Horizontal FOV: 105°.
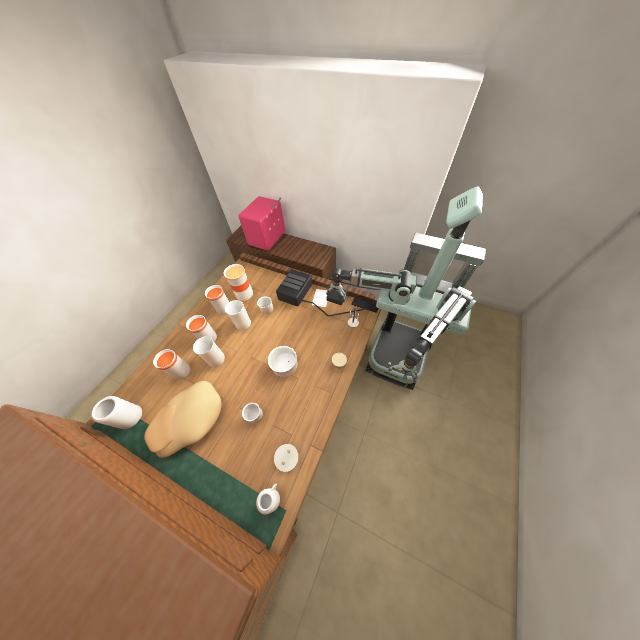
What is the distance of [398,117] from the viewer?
4.929 feet

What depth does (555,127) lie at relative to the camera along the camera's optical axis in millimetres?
1557

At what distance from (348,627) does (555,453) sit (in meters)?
1.75

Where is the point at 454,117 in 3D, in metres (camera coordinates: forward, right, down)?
(1.394, 0.775, -1.167)

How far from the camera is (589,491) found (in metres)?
1.35

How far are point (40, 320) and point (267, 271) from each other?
1797mm

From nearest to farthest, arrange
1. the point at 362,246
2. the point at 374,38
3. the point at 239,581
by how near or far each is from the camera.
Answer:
the point at 239,581, the point at 374,38, the point at 362,246

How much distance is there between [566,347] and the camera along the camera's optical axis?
1899 millimetres

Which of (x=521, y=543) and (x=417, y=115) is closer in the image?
(x=417, y=115)

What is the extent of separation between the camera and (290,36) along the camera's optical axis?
176.7 centimetres

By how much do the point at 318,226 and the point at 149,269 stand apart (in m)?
1.83

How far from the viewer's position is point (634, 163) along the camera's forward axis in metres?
1.53

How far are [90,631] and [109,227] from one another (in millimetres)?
2495

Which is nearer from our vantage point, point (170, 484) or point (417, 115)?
point (170, 484)

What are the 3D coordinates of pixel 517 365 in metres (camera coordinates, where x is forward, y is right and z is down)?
(2.404, 1.963, 0.452)

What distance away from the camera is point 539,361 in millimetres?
2153

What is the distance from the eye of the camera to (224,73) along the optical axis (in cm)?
173.1

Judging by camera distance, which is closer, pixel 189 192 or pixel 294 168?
pixel 294 168

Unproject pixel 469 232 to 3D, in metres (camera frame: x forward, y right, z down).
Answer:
(2.284, 1.412, -0.826)

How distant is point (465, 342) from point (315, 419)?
76.06 inches

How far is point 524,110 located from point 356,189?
44.76 inches

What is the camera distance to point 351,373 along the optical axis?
167.3 cm

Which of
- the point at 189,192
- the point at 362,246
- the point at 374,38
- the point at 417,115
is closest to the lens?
the point at 417,115
